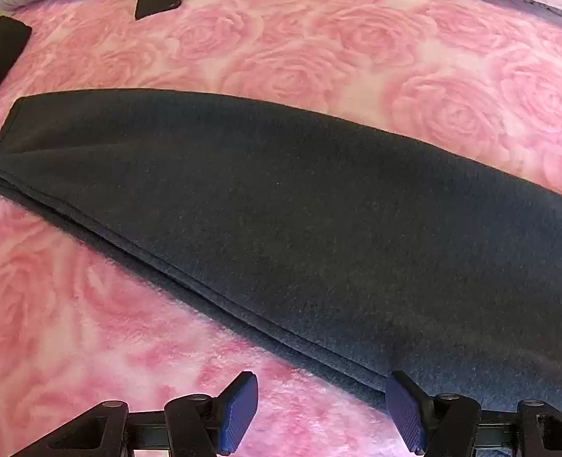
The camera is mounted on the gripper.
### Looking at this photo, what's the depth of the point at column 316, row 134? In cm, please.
27.5 cm

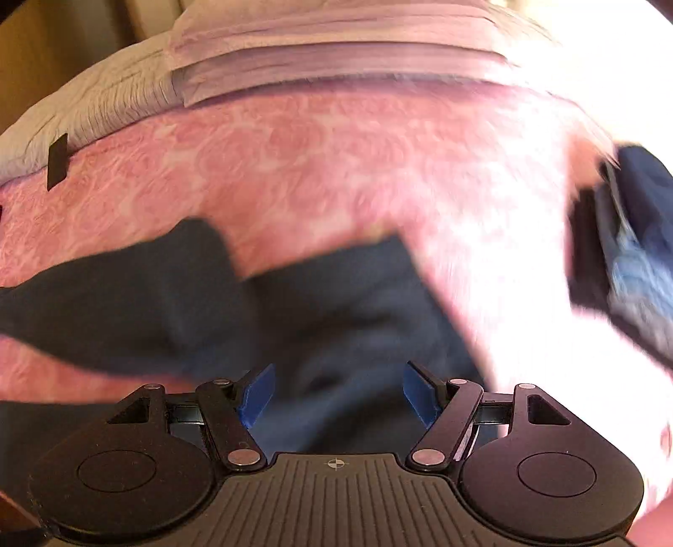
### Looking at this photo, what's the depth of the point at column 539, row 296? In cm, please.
32.5 cm

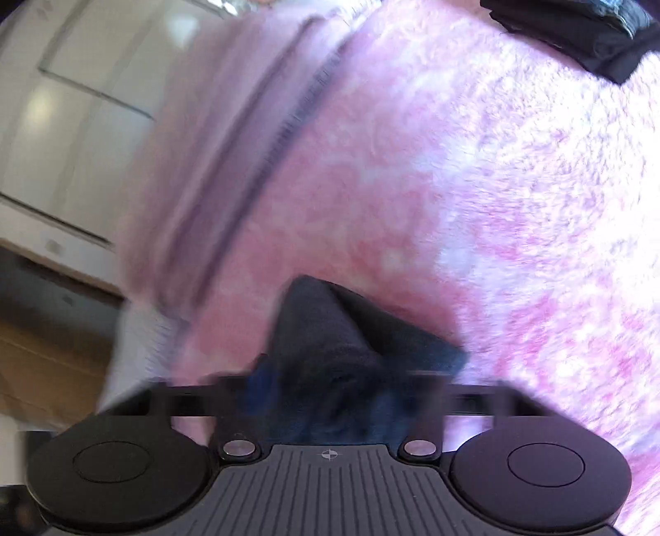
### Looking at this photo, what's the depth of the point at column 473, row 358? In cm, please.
18.9 cm

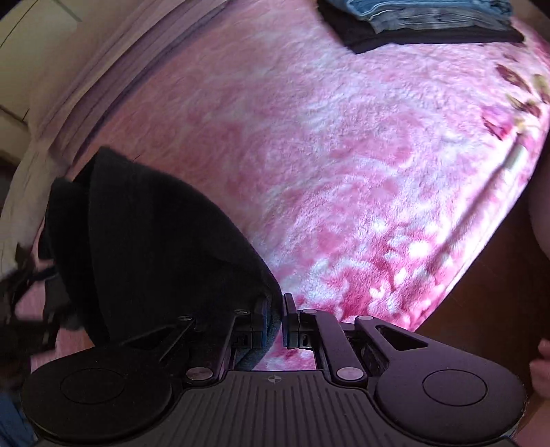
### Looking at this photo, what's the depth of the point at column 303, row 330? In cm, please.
9.6 cm

